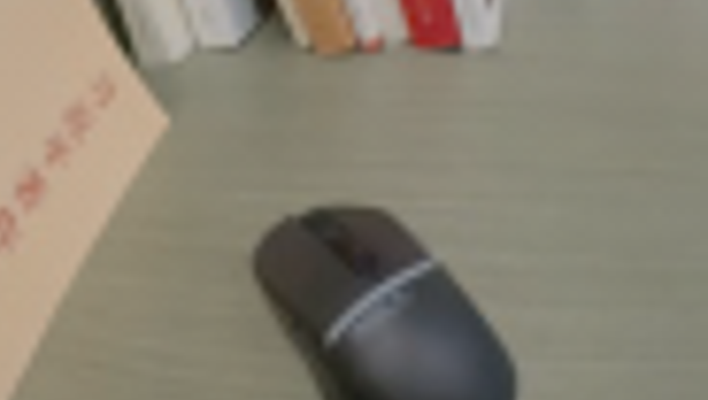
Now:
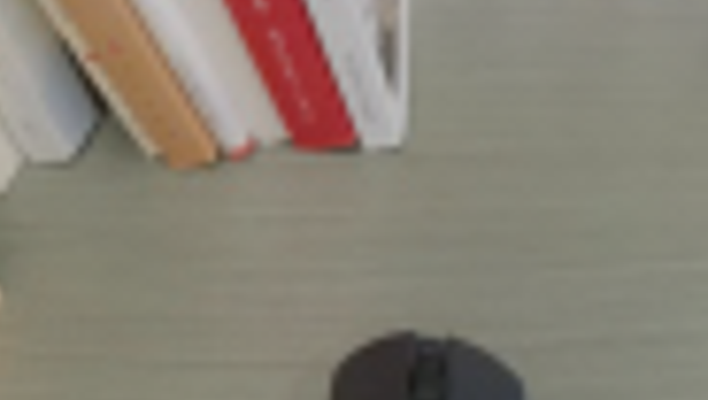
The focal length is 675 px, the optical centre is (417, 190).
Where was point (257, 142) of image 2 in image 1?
[385, 39]
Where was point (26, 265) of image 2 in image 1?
[193, 107]
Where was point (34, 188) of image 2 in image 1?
[203, 62]
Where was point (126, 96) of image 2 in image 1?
out of view
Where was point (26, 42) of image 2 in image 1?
out of view
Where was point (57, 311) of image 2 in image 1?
[217, 133]
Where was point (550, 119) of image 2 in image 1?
[606, 45]
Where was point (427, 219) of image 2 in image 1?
[507, 93]
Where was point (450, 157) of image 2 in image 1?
[527, 61]
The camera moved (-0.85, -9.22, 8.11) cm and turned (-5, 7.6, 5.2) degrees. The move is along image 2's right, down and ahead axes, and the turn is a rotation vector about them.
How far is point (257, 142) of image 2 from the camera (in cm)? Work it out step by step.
Same point in image 1: (385, 39)
Lens distortion: small
Without the rotation = (385, 39) rotated by (5, -7.6, -5.2) degrees = (275, -20)
Disparity in y = -20 - 142 = -162 px
Pixels from centre = -20 - 190 = -210 px
Depth = (focal length × move down - pixels from centre × move ahead) / disparity = (675 × (-9.22) - (-210) × 8.11) / (-162) = (-6223.5 - (-1703.1)) / (-162) = -4520.4 / (-162) = 27.9 cm
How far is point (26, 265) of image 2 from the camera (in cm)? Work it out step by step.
Same point in image 1: (193, 107)
Lens distortion: too large to triangulate
Depth ≈ 24.4 cm
